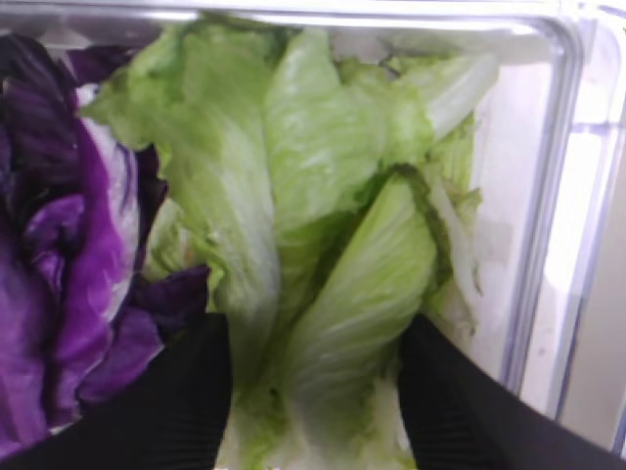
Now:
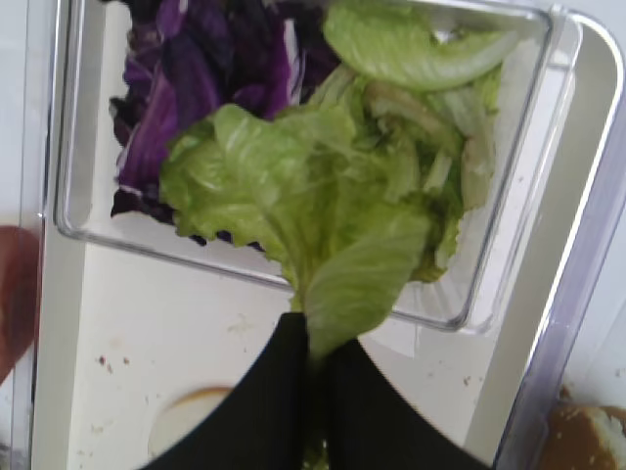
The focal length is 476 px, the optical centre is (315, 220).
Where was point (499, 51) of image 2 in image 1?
[468, 94]
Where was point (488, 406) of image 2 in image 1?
out of view
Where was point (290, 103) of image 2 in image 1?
[122, 227]
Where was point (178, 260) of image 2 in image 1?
hidden
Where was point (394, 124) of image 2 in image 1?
hidden
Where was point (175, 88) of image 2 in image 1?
out of view
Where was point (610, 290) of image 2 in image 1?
out of view
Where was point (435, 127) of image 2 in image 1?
hidden
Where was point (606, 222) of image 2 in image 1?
out of view
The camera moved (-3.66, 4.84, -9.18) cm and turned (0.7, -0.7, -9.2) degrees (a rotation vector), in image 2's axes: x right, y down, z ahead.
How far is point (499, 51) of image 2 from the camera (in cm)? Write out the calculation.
Same point in image 1: (468, 94)
Lens distortion: small
Corrected for the turn = (468, 94) rotated by (-0.7, 0.7, 9.2) degrees = (492, 126)
Disparity in y = 126 − 51 = 75 px
Pixels from centre = 126 − 220 = -94 px
Depth = (focal length × move down − pixels from centre × move ahead) / disparity = (476 × 4.84 − (-94) × (-9.18)) / 75 = (2303.84 − 862.92) / 75 = 1440.92 / 75 = 19.2 cm
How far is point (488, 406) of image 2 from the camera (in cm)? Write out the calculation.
Same point in image 1: out of view, so can't triangulate
Depth ≈ 26.0 cm
